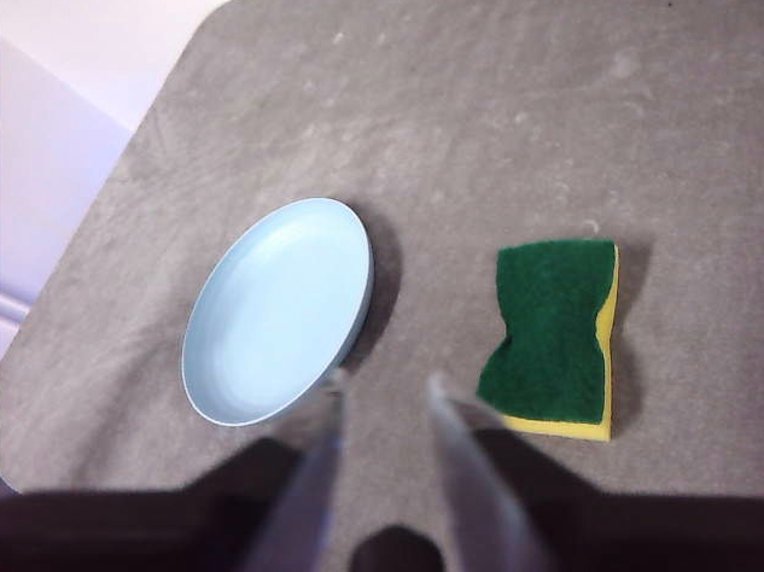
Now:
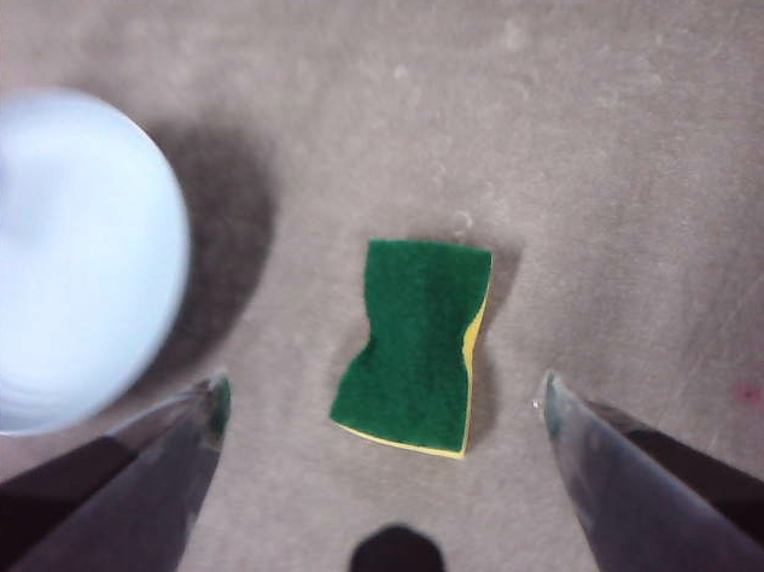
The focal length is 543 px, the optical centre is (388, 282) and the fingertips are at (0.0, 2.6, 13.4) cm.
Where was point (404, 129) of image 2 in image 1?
[528, 162]
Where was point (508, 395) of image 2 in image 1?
[653, 379]
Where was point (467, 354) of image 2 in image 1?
[602, 338]
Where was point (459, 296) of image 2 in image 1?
[586, 283]
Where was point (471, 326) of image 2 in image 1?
[602, 311]
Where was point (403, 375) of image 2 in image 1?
[538, 359]
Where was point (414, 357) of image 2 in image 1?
[547, 342]
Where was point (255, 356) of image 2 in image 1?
[409, 371]
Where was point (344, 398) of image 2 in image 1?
[485, 386]
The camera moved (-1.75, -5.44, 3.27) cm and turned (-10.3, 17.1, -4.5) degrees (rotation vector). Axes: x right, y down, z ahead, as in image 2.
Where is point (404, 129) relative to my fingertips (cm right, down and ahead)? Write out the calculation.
In image 1: (528, 162)
Lens distortion: small
With the camera's turn undone = (528, 162) rotated by (10.3, -17.1, 4.5) degrees = (379, 65)
Shift in y = 65 - 129 = -64 px
Pixels from centre = 65 - 282 = -217 px
Depth = (focal length * move down - pixels from centre * move ahead) / shift = (543 * (-5.44) - (-217) * 3.27) / (-64) = (-2953.92 - (-709.59)) / (-64) = -2244.33 / (-64) = 35.1 cm
Right of the camera = (x - centre x) * depth / focal length = (404 - 388) * 35.1 / 543 = 1.0 cm
Down from the camera = (y - centre y) * depth / focal length = (129 - 282) * 35.1 / 543 = -9.9 cm
Offset = (right, down, depth) - fingertips = (1.0, -9.9, 35.1) - (0.0, 2.6, 13.4) = (1.0, -12.5, 21.7) cm
Between the fingers? no
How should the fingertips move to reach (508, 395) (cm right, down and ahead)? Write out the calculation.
In image 1: (653, 379)
Lens distortion: small
With the camera's turn undone = (653, 379) rotated by (10.3, -17.1, 4.5) degrees = (467, 288)
Shift in y = 288 - 395 = -107 px
Pixels from centre = 288 - 282 = 6 px
Depth = (focal length * move down - pixels from centre * move ahead) / shift = (543 * (-5.44) - 6 * 3.27) / (-107) = (-2953.92 - 19.62) / (-107) = -2973.54 / (-107) = 27.8 cm
Right of the camera = (x - centre x) * depth / focal length = (508 - 388) * 27.8 / 543 = 6.1 cm
Down from the camera = (y - centre y) * depth / focal length = (395 - 282) * 27.8 / 543 = 5.8 cm
Offset = (right, down, depth) - fingertips = (6.1, 5.8, 27.8) - (0.0, 2.6, 13.4) = (6.1, 3.2, 14.4) cm
Between the fingers? no
